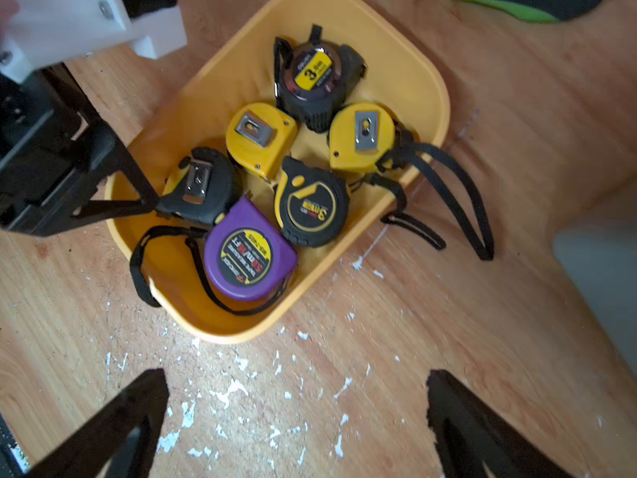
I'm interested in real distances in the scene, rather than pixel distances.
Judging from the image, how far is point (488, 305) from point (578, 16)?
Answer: It comes to 10.4 in.
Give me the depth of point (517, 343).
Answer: That's 9.4 in.
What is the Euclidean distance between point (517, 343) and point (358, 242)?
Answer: Roughly 6.0 in in a straight line.
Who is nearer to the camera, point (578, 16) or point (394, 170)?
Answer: It's point (394, 170).
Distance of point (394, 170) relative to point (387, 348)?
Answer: Looks like 5.6 in.
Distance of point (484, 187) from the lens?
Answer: Somewhere near 9.8 in.
